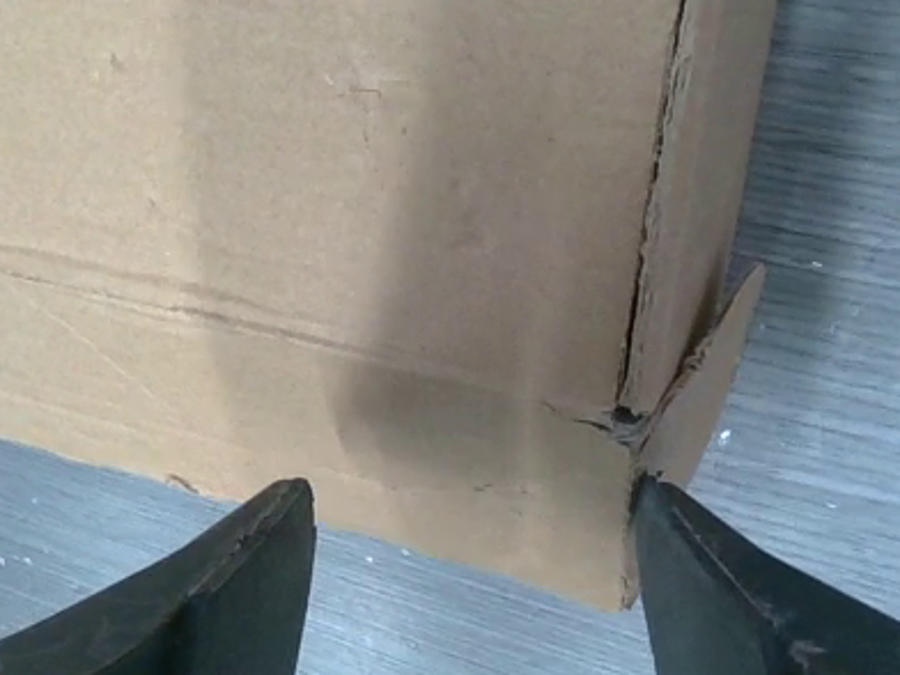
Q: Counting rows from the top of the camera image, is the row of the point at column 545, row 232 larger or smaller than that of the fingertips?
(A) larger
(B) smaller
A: (B)
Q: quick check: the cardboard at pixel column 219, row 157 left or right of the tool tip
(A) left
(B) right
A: (A)
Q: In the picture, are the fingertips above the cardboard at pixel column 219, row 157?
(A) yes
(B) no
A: (B)
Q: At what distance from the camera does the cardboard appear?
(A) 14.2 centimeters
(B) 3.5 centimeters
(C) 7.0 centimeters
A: (A)
